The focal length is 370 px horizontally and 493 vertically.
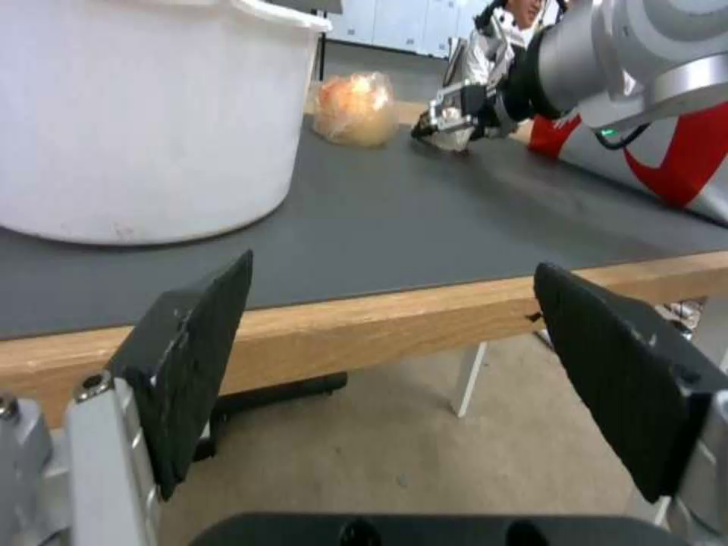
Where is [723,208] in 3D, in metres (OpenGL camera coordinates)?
(0.402, 0.055, -0.406)

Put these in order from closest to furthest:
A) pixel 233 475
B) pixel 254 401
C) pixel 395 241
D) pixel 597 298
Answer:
1. pixel 597 298
2. pixel 395 241
3. pixel 233 475
4. pixel 254 401

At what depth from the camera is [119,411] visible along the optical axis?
68 millimetres

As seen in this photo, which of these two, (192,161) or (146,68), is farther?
(192,161)

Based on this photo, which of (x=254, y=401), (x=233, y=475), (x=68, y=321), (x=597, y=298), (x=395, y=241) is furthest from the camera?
(x=254, y=401)

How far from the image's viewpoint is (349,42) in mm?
2872

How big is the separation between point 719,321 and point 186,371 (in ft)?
2.629

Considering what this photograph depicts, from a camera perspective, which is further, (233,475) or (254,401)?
(254,401)

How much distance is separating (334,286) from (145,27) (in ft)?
0.384

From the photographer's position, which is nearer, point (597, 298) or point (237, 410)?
point (597, 298)

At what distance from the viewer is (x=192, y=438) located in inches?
3.52

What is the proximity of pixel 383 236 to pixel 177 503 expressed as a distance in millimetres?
951

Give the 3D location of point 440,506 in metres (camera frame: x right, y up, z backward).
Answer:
(0.219, -0.493, -1.036)

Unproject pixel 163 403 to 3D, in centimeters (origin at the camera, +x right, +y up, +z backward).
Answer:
(-4.2, -2.0, -7.6)

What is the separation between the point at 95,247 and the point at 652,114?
1.279 feet

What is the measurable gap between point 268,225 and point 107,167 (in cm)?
9.0

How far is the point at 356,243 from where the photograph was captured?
0.777ft

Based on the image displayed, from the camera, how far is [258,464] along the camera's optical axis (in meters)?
1.045

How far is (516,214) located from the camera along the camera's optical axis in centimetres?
33.2

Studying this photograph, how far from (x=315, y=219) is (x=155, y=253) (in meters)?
0.102

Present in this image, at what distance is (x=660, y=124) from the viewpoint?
1.410 feet

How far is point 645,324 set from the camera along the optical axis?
8.7 centimetres

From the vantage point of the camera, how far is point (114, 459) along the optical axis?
6.2cm
